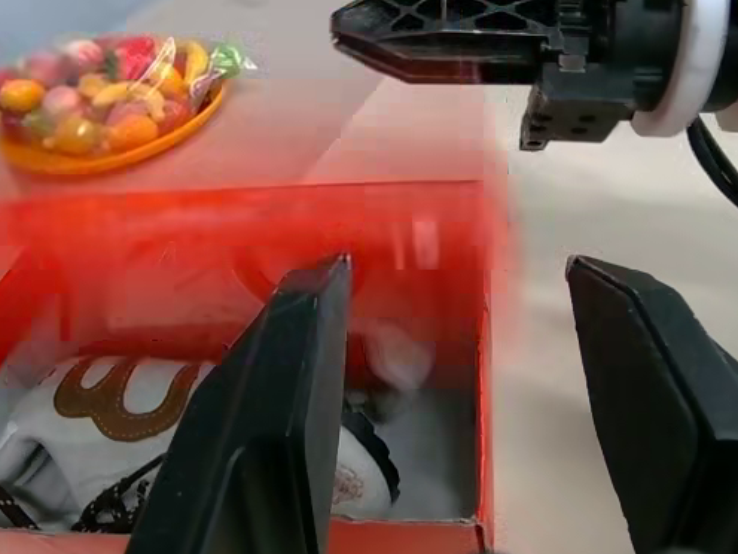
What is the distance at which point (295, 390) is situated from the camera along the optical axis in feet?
0.217

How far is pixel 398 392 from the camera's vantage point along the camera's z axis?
0.840 ft

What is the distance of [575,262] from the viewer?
9.9 centimetres

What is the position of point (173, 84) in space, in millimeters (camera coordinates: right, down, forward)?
(-155, -154, 472)

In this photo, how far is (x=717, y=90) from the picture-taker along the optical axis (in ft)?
0.584

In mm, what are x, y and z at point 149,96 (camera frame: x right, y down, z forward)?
(-170, -141, 463)

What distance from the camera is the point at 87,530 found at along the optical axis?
21.2 centimetres

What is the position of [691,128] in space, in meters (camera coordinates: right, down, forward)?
(0.124, -0.057, 0.215)

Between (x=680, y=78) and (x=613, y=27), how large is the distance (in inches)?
1.03

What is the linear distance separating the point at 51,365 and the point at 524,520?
212mm

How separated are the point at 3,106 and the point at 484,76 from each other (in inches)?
17.37

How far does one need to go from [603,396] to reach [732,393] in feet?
0.073

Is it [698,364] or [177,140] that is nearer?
[698,364]

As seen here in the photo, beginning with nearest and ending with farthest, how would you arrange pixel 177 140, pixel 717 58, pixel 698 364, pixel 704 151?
pixel 698 364, pixel 717 58, pixel 704 151, pixel 177 140

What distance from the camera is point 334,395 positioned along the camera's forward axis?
80mm

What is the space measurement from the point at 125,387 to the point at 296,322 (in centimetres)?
19.2

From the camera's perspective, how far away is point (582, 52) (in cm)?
17.3

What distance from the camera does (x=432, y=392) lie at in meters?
0.257

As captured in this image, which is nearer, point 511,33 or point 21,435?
point 511,33

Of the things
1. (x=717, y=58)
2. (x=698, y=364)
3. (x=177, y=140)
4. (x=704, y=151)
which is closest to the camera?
(x=698, y=364)

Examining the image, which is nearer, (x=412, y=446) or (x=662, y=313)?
(x=662, y=313)

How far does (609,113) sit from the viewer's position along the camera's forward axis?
18.2 cm
